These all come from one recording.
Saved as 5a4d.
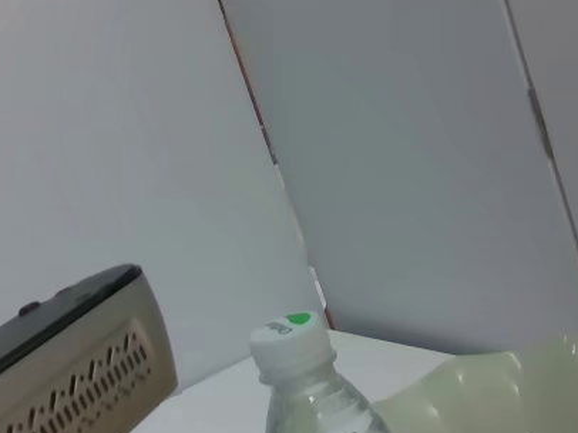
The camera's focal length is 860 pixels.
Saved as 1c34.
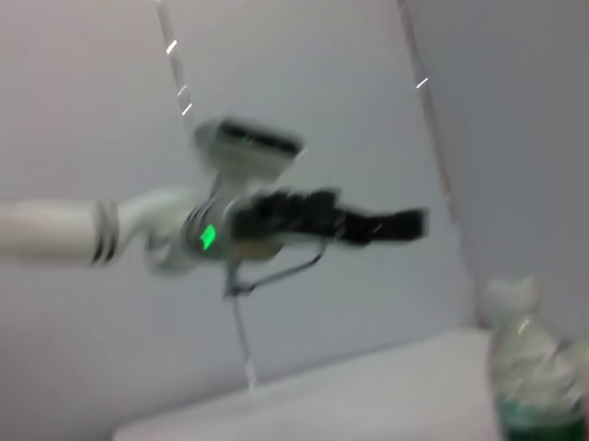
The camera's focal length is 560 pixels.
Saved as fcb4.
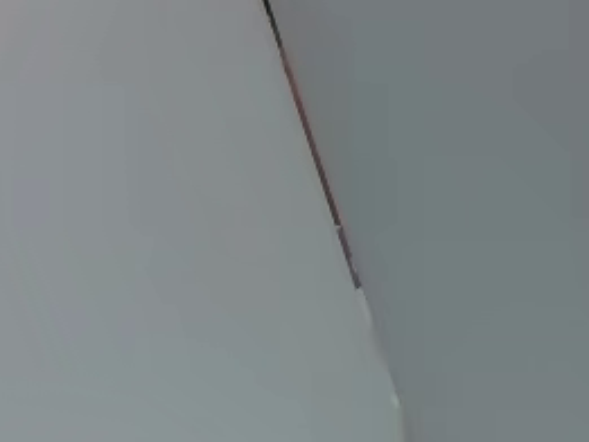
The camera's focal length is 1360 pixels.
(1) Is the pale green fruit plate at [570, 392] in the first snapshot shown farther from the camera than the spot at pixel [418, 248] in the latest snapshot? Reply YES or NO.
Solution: NO.
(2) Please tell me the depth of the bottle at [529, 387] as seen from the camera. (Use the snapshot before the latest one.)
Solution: 14.7 inches.
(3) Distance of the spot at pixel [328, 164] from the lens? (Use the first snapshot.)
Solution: 33.0 inches.
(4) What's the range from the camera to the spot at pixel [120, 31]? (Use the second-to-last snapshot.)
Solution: 33.2 inches.
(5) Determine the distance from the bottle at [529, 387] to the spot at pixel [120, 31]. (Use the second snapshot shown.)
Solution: 29.3 inches.
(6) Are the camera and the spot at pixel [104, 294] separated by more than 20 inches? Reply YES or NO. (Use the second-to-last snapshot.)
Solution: YES.
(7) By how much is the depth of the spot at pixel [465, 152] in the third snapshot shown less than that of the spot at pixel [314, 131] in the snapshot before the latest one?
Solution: 5.9 inches.
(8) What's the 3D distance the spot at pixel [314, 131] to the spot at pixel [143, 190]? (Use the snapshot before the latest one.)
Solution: 11.3 inches.
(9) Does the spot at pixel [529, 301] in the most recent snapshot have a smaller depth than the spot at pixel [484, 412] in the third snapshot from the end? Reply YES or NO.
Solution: NO.
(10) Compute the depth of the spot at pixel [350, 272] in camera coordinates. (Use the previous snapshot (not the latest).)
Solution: 36.6 inches.
